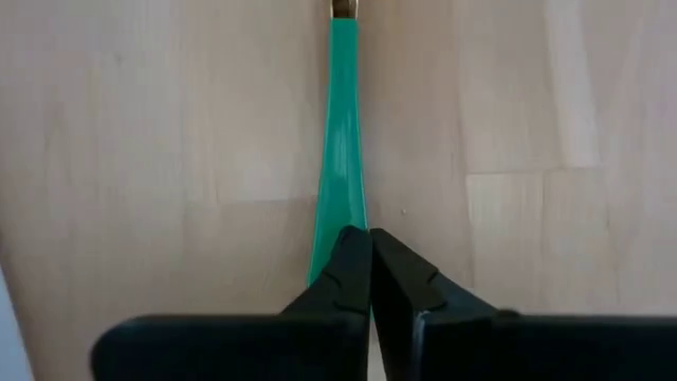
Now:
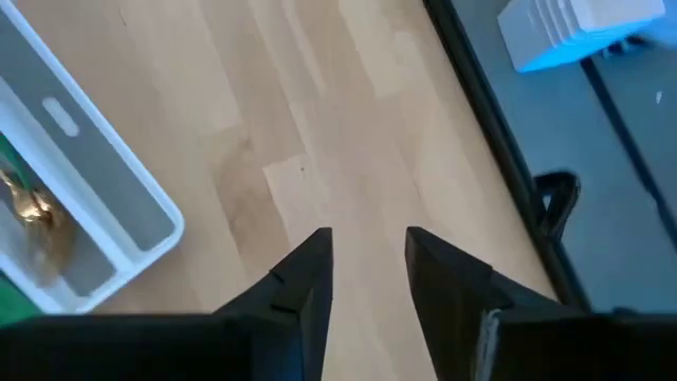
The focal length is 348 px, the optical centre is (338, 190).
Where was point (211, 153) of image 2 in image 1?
[229, 220]
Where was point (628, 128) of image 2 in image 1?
out of view
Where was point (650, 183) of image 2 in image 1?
out of view
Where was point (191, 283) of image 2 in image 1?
out of view
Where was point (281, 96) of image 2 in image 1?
[502, 91]
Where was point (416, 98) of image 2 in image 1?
out of view
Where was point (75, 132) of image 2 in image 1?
out of view
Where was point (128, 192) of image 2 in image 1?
out of view
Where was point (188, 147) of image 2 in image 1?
[172, 181]
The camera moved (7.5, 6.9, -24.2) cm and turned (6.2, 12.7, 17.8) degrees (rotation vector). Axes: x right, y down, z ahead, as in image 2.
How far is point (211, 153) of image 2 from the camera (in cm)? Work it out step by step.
Match in image 1: (229, 220)
Lens distortion: small
With the camera's turn undone = (229, 220) rotated by (-6.2, -12.7, -17.8) degrees = (157, 312)
Shift in y = 312 - 153 = 159 px
Pixels from centre = 312 - 190 = 122 px
Depth = (focal length · move down - pixels from centre · move ahead) / shift = (348 · 6.9 - 122 · (-24.2)) / 159 = (2401.2 - (-2952.4)) / 159 = 5353.6 / 159 = 33.7 cm
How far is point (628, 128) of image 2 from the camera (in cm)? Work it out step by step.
Match in image 1: out of view, so can't triangulate
Estimated depth ≈ 44.3 cm
